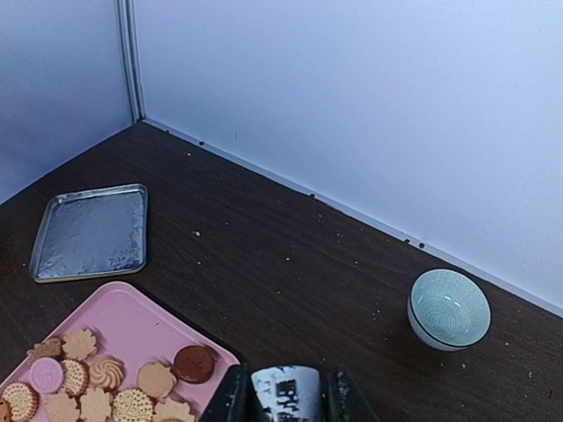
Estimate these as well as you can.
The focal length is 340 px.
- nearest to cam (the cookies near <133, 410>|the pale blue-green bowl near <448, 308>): cookies
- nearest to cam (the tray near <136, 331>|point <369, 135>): tray near <136, 331>
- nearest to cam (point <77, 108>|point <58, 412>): point <58, 412>
